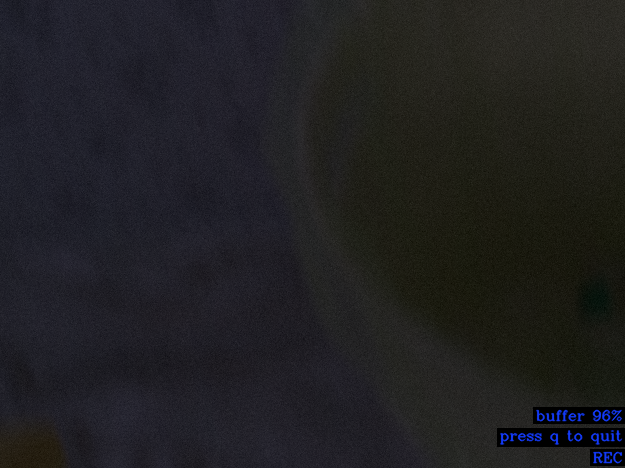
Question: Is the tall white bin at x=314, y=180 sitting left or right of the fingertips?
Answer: left

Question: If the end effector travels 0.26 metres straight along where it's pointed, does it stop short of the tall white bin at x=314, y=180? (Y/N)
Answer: N.

